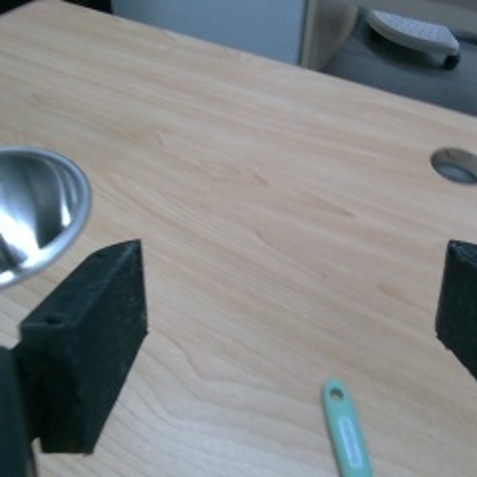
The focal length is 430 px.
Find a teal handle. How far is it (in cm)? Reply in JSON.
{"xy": [344, 434], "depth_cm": 21.3}
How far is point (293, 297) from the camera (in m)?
0.27
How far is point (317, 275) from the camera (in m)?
0.29
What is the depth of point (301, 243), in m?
0.30
